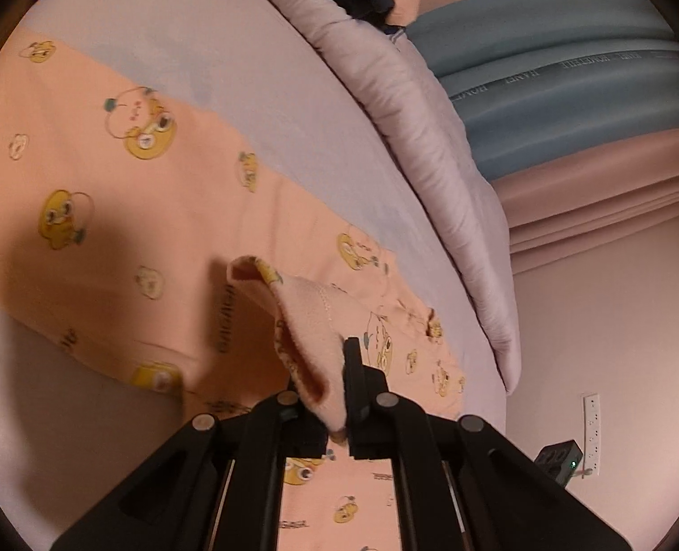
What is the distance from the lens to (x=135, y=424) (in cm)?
7.1

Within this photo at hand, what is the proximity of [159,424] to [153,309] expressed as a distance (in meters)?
0.05

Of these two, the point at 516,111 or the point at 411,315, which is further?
the point at 516,111

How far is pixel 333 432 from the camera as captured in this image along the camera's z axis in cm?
7.3

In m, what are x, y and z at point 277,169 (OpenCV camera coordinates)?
(-0.042, -0.071, 0.171)

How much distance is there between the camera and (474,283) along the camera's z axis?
19.10 inches

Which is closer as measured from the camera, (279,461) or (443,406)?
(279,461)

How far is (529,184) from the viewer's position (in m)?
1.02

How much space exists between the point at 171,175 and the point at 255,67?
0.467 feet

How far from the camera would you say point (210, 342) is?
108 millimetres

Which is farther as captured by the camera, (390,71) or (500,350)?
(500,350)

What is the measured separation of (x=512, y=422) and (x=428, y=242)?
1.21 m

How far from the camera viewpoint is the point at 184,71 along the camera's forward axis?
0.12 metres

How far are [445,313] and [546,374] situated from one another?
1167 millimetres

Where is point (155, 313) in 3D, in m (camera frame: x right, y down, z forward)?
(-0.073, 0.015, 0.091)

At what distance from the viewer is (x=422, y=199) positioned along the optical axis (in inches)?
15.50

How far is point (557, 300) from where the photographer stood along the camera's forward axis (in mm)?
1172

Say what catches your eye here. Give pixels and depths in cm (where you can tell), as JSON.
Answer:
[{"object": "peach garment", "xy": [131, 234], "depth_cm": 8.8}, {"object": "wall socket", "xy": [592, 426]}, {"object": "black charger", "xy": [560, 462]}]
